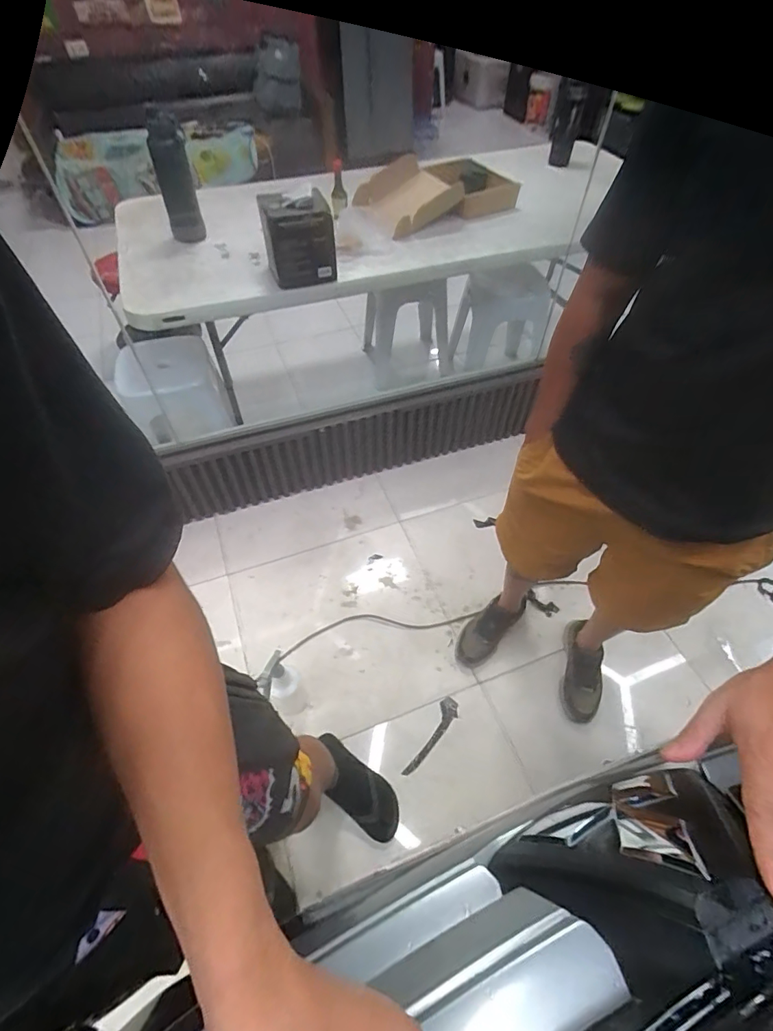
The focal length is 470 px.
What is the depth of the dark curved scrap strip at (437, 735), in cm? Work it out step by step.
Endpoints: (451, 697), (407, 776)
True size ≈ 24.2 cm
Size in pixels = √((451 − 407)² + (776 − 697)²) = 90 px
Distance = focal length × true size / size in pixels = 470 × 24.2 / 90 = 126.4 cm
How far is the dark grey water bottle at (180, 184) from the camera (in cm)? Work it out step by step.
Endpoints: (158, 110), (190, 243)
True size ≈ 36.9 cm
Size in pixels = √((190 − 158)² + (243 − 110)²) = 137 px
Distance = focal length × true size / size in pixels = 470 × 36.9 / 137 = 126.6 cm
